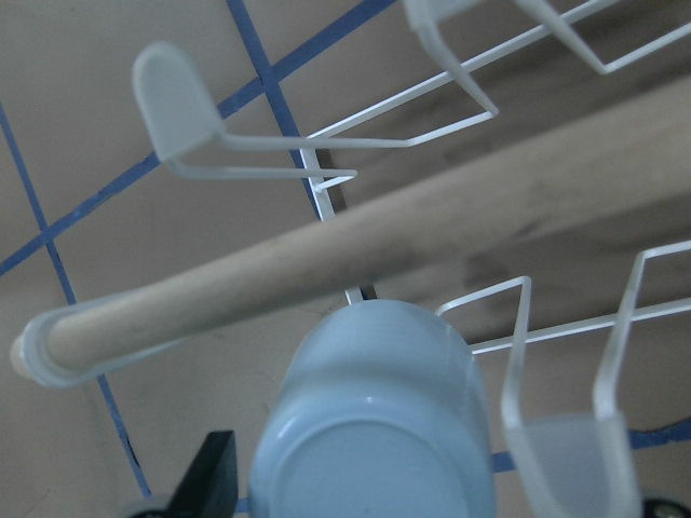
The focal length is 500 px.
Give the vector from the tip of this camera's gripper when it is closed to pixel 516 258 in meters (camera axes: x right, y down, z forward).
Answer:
(0.068, -0.058, 0.078)

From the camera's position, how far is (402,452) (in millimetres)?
112

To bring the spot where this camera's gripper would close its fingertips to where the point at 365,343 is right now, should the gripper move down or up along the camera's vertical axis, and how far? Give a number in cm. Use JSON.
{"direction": "up", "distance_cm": 3.4}

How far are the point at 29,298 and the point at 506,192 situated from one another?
45.8cm

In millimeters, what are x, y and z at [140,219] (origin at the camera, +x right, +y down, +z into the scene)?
(-143, -27, 347)

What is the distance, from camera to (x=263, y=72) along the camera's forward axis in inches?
11.26

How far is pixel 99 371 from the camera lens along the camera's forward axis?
12.5 cm

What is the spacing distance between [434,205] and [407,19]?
20.3 centimetres

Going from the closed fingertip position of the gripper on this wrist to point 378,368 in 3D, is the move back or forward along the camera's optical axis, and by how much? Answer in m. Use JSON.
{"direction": "back", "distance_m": 0.034}

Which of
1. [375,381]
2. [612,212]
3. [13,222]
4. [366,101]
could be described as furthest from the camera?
[13,222]

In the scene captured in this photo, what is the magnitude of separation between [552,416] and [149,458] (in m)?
0.296

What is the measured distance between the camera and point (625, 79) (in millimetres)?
209

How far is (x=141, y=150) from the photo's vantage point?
0.338 metres

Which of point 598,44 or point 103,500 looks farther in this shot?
point 103,500

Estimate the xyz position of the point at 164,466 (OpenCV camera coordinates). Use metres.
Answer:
(-0.137, 0.156, 0.375)

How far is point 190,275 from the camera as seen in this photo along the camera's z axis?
0.101 meters

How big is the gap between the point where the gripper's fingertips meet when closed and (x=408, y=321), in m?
0.039

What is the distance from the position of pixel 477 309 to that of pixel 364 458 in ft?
0.496

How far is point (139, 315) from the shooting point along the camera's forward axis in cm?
10.6

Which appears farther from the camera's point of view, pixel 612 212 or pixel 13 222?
pixel 13 222

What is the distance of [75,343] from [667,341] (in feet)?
0.738

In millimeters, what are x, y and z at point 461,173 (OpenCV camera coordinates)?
(17, -13, 74)

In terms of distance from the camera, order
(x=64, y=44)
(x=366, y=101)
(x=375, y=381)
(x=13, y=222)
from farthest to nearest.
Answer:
(x=13, y=222), (x=64, y=44), (x=366, y=101), (x=375, y=381)

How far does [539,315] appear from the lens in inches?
9.36

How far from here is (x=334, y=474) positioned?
0.376ft

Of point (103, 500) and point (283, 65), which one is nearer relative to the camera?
point (283, 65)

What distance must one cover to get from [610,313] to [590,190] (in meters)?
0.183
